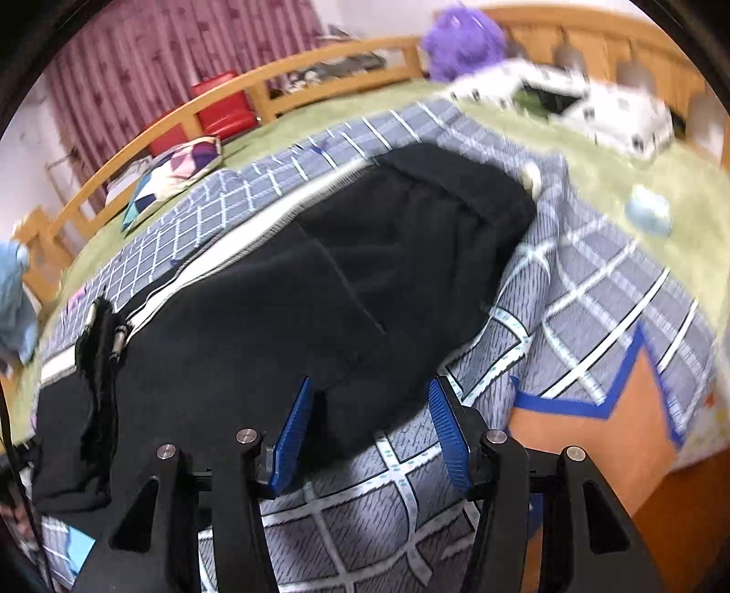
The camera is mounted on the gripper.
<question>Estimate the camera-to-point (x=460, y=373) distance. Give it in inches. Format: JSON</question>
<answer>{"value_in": 5.0}</answer>
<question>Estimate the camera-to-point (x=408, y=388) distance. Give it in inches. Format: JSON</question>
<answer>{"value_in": 4.9}</answer>
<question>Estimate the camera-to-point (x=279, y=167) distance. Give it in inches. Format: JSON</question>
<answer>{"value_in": 15.5}</answer>
